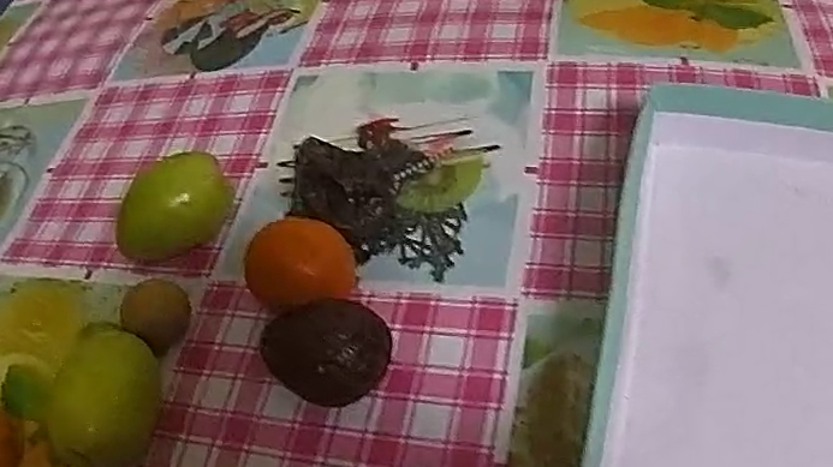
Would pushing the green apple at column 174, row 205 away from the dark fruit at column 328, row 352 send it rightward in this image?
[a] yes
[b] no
b
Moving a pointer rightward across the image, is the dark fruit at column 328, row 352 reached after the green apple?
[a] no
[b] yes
b
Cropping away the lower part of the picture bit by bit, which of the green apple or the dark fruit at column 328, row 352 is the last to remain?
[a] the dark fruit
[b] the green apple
b
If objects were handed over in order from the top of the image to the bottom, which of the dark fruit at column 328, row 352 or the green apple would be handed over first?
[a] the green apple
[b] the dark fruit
a
